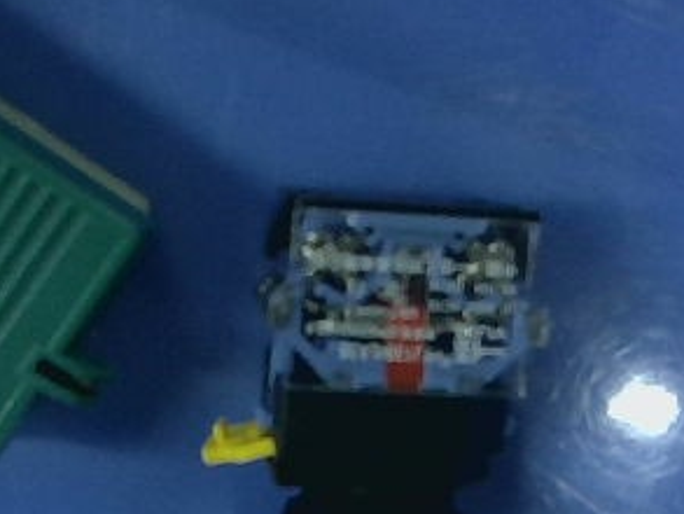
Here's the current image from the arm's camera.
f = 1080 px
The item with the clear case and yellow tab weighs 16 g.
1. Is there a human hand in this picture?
No, there isn't one.
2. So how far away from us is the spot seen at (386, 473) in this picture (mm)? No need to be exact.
~146 mm.
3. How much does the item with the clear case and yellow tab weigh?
16 g
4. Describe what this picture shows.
A clear-cased device with metal parts and a red strip inside, a black section and a yellow tab sits on a shiny blue surface, with part of a ridged green object at the left.
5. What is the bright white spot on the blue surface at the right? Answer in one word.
Reflection
